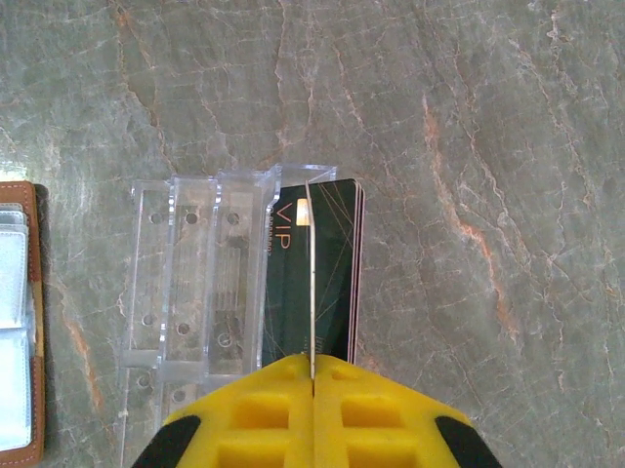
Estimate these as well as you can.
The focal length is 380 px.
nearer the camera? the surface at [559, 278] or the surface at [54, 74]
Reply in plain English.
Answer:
Closer: the surface at [54, 74]
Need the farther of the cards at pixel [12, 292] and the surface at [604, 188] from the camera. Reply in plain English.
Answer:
The surface at [604, 188] lies farther out.
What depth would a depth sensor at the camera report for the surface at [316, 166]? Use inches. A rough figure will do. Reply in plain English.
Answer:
Looks like 10 inches.
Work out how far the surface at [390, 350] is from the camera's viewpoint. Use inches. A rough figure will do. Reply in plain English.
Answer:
10 inches, roughly.
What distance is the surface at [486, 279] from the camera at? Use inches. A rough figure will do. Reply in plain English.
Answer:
It's roughly 10 inches from the lens.
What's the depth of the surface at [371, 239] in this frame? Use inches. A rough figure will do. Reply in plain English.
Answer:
It's roughly 10 inches from the lens.
